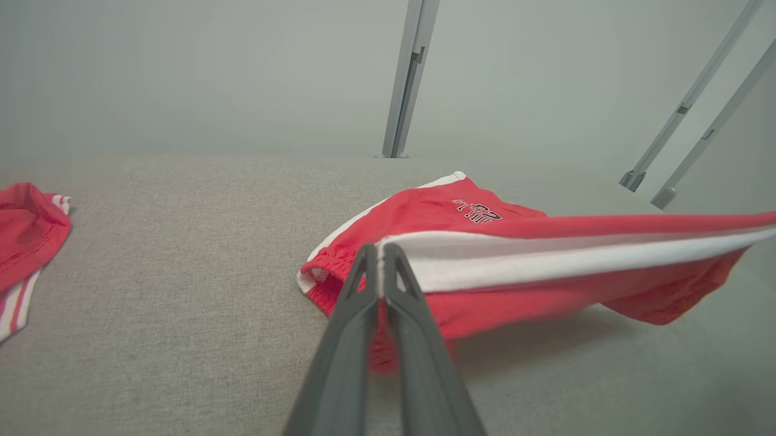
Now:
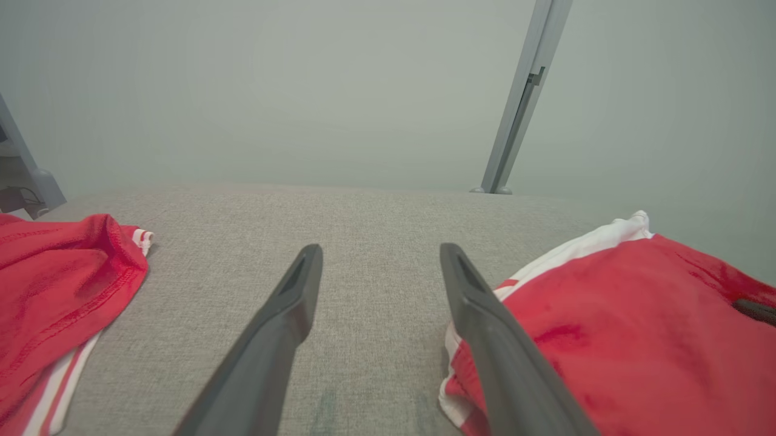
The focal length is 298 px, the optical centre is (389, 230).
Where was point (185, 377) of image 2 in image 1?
[114, 287]
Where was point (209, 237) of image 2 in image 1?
[120, 199]
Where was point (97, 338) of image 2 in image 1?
[39, 272]
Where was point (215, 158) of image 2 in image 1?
[116, 133]
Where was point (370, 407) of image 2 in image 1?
[248, 290]
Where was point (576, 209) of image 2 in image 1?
[434, 166]
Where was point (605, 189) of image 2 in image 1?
[486, 153]
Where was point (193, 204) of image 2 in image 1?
[101, 175]
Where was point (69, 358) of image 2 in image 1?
[19, 286]
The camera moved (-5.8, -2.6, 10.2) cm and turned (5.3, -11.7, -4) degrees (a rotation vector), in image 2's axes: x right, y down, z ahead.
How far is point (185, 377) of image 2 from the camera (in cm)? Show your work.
Match in image 1: (114, 287)
Lens distortion: too large to triangulate
Depth ≈ 15.5 cm
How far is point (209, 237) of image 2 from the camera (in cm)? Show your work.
Match in image 1: (120, 199)
Lens distortion: too large to triangulate
Depth ≈ 25.7 cm
